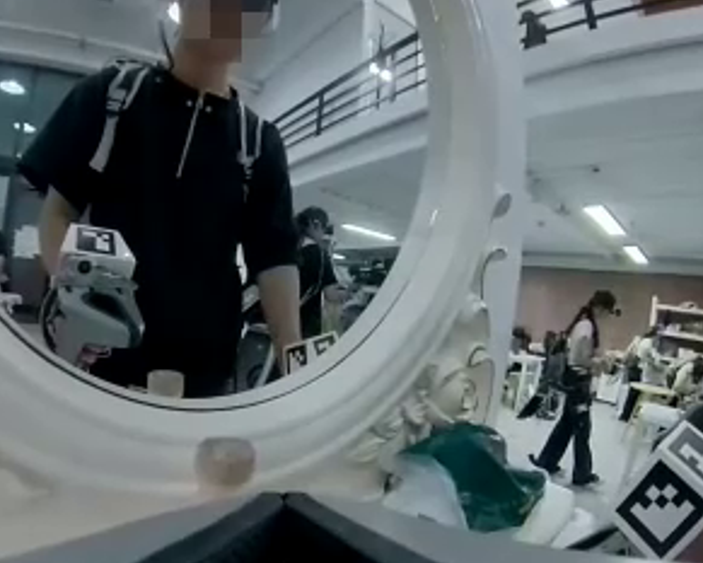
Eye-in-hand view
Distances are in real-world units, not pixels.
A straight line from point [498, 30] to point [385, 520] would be 64.5 cm long.
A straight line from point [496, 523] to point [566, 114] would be 300.3 cm long.
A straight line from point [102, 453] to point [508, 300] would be 53.6 cm long.
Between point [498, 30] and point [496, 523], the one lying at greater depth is point [498, 30].
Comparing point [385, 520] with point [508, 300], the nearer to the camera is point [385, 520].
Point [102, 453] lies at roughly 15.5 cm from the camera.
